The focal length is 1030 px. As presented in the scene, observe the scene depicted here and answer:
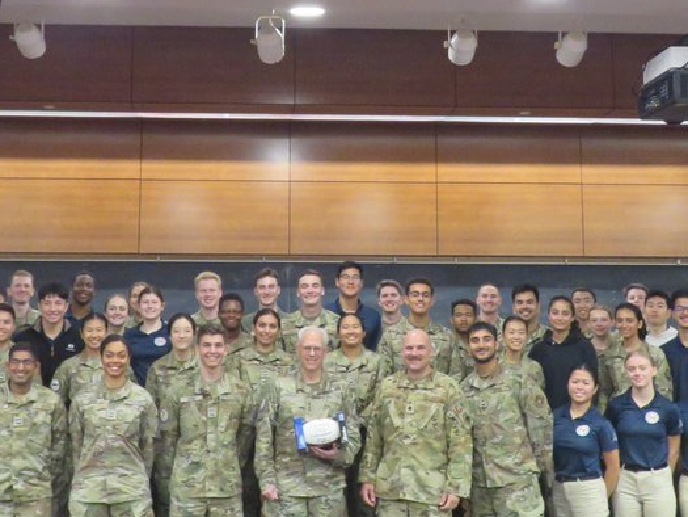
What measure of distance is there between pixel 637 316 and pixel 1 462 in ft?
12.3

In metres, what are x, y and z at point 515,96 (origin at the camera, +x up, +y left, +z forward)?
(1.27, -1.33, 7.97)

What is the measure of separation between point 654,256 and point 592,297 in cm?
117

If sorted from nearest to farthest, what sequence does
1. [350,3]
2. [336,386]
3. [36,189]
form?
[336,386]
[350,3]
[36,189]

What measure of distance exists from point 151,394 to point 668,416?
281 cm

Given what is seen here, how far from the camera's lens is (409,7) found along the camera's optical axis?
700 cm

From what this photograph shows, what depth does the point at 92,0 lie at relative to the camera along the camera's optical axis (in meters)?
6.83

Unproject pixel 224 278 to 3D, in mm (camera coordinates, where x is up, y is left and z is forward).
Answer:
(-156, 975, 8380)

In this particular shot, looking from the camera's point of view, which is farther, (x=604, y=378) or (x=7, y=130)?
(x=7, y=130)

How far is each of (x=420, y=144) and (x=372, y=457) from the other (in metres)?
3.57

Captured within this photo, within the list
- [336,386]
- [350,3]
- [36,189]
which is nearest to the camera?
[336,386]

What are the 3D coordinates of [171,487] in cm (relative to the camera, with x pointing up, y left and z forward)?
(-119, 91, 546)

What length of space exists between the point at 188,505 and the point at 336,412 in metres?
0.90

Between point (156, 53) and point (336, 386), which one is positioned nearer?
point (336, 386)

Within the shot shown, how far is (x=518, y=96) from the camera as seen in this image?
7.97 meters

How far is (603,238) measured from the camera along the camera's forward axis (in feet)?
27.9

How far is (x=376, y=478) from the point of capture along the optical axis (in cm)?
545

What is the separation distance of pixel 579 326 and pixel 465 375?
133 cm

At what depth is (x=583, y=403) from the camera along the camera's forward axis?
5.60 m

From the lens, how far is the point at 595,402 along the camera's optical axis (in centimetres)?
601

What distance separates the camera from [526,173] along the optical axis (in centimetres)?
850

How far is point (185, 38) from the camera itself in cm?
776
